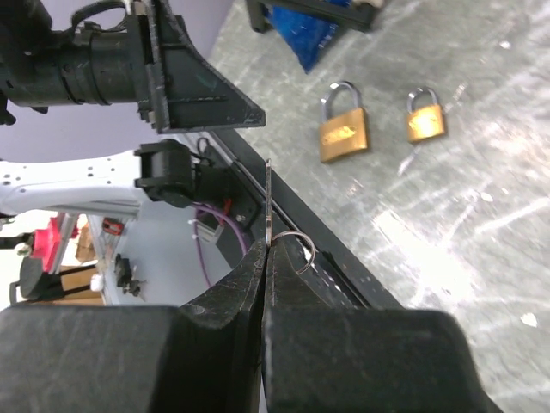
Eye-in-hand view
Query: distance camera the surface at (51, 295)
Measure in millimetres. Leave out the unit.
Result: 1631
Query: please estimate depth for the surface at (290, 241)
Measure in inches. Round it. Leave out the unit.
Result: 18
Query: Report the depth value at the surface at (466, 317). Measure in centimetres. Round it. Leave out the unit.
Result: 30
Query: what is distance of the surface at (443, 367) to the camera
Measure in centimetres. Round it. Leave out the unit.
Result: 3
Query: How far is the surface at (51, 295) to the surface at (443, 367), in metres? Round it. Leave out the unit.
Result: 2.01
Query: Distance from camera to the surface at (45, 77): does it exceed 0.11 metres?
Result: yes
